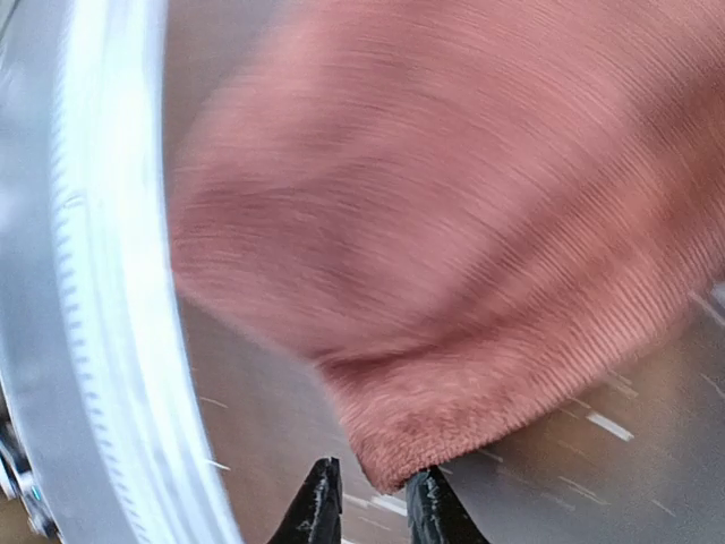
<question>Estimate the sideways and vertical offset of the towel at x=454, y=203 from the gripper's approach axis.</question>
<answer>right: 20 millimeters, up: 65 millimeters</answer>
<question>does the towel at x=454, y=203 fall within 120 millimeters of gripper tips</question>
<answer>yes</answer>
